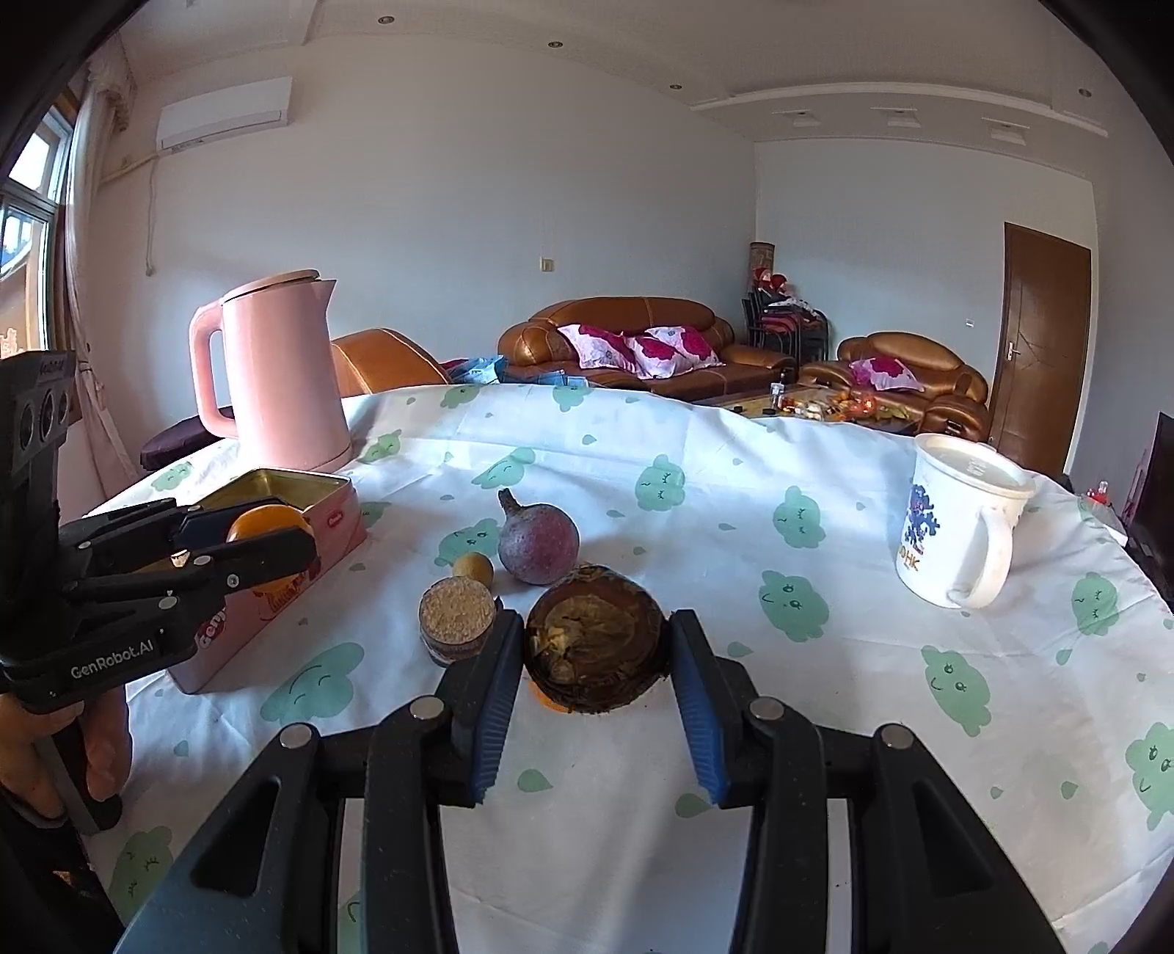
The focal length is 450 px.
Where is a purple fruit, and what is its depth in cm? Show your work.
Position in the image: (540, 538)
Edges: (538, 504), (538, 584)
Size in pixels = 584 - 504 = 80 px
Actual size ≈ 4.7 cm
Depth = focal length × actual size / size in pixels = 450 × 4.7 / 80 = 26.4 cm
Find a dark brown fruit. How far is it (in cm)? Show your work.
Position in the image: (596, 643)
Edges: (539, 687), (650, 596)
Size in pixels = √((650 - 539)² + (687 - 596)²) = 144 px
Actual size ≈ 3.6 cm
Depth = focal length × actual size / size in pixels = 450 × 3.6 / 144 = 11.2 cm
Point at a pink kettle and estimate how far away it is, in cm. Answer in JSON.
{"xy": [287, 405], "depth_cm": 38.7}
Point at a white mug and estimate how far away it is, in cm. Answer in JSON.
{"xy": [968, 494], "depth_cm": 20.0}
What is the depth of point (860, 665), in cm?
20.0
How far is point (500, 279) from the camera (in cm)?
260.6
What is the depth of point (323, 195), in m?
1.71
